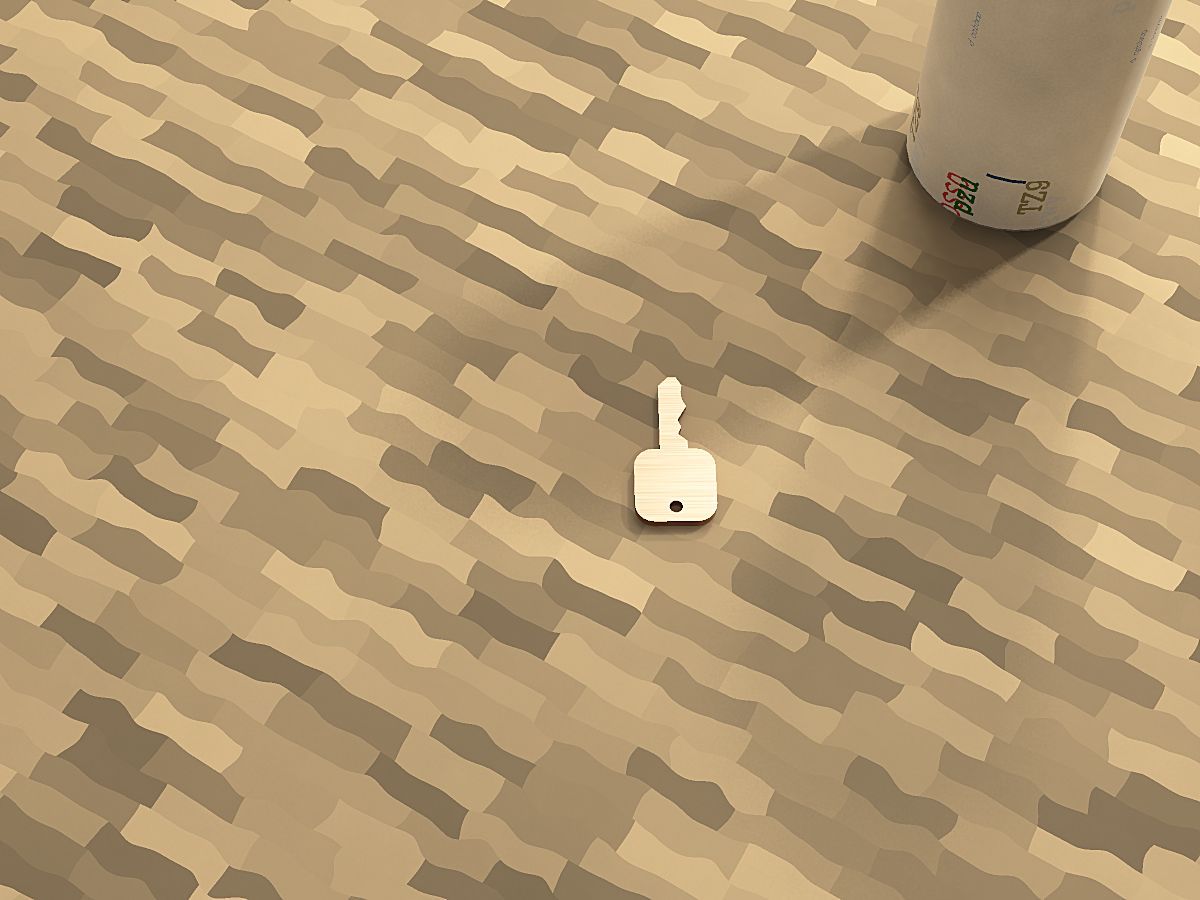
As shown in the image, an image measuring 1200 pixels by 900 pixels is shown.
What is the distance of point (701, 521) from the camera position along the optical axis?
0.560 m

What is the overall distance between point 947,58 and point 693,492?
0.495 ft

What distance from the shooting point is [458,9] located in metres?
0.660

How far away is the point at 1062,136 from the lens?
0.567 meters

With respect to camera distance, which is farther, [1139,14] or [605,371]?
[605,371]

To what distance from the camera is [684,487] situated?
56.5 centimetres

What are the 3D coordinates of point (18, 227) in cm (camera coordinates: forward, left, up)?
(61.5, 19.0, 7.3)

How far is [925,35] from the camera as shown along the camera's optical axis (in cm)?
65.4

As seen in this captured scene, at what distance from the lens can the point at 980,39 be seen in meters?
0.545

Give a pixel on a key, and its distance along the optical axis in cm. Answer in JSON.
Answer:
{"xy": [674, 471], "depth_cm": 56.8}

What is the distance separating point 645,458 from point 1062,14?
0.174 metres

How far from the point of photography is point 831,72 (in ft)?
2.121

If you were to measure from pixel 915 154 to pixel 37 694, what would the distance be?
0.320m

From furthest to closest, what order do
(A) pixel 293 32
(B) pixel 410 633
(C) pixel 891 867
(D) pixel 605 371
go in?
(A) pixel 293 32
(D) pixel 605 371
(B) pixel 410 633
(C) pixel 891 867

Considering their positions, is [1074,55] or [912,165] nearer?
[1074,55]

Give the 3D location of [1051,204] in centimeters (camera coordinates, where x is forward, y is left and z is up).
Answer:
(59.8, -14.3, 7.8)

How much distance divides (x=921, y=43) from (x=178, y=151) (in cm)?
25.6

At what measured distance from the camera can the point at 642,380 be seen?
587mm
